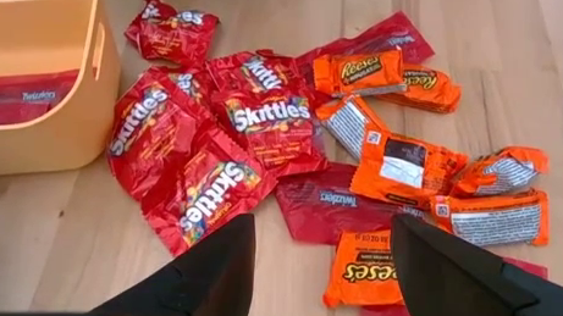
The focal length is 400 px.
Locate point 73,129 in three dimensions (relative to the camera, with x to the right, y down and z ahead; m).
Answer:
(-0.130, -0.018, 0.250)

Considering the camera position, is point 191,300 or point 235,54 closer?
point 191,300

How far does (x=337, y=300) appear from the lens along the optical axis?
0.235 meters

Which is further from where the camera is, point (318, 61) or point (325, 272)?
point (318, 61)

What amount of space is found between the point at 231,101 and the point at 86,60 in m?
0.096

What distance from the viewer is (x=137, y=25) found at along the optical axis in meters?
0.347

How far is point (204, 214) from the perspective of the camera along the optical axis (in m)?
0.266

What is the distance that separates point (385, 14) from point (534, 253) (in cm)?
23.6

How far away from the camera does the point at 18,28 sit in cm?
32.1

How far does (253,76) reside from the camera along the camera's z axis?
31.4 centimetres

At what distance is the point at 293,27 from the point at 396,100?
117 millimetres

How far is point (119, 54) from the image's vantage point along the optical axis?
0.347m

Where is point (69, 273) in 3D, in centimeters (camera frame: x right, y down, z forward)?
(-13.8, 7.6, 25.8)

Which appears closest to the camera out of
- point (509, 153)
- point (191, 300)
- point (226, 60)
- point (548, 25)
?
point (191, 300)

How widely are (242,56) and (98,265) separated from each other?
0.190 m

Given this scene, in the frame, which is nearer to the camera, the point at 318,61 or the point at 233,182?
the point at 233,182

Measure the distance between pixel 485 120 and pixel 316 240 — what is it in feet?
0.554

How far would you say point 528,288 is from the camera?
63 millimetres

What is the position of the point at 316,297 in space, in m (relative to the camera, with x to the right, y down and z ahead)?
(0.023, 0.088, 0.249)

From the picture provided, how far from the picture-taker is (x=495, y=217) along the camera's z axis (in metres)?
0.252

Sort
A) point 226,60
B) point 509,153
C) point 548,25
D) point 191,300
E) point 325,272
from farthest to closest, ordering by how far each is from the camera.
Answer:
point 548,25 > point 226,60 > point 509,153 > point 325,272 > point 191,300

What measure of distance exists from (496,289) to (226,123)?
0.242 metres

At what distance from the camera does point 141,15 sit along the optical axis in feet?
1.141
